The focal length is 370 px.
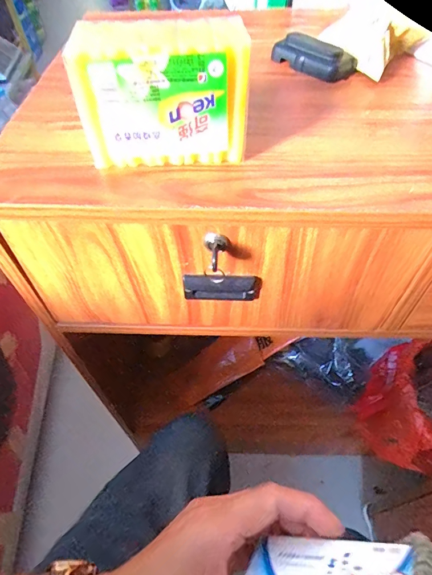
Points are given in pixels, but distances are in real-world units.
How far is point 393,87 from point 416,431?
20.34 inches

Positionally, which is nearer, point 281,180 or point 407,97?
point 281,180

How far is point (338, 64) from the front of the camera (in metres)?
0.457

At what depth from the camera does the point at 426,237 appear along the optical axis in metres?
0.342

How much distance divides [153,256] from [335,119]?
0.255m

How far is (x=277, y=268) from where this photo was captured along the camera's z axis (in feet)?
1.261

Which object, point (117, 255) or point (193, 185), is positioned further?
point (117, 255)

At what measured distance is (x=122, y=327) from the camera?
19.03 inches

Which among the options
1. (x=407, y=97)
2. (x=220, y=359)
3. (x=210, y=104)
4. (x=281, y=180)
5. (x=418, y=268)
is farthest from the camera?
(x=220, y=359)

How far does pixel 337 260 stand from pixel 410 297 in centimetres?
11.5

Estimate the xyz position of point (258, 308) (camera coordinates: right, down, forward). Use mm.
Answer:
(51, 25, 443)

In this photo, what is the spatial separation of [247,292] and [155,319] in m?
0.132

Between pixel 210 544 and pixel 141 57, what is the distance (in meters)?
0.332

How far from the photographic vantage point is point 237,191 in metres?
0.334

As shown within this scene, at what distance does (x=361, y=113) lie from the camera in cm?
42.1

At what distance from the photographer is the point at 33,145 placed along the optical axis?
0.394 meters

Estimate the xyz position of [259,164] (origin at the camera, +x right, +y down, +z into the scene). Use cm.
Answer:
(4.3, -12.1, 36.0)

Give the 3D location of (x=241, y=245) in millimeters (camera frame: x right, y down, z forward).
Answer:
(25, -41, 359)

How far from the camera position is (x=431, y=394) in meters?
0.719

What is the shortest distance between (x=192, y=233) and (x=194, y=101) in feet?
0.366

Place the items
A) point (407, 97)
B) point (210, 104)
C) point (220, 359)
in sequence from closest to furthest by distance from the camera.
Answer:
point (210, 104)
point (407, 97)
point (220, 359)

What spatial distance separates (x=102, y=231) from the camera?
35.0 cm

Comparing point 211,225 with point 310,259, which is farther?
point 310,259
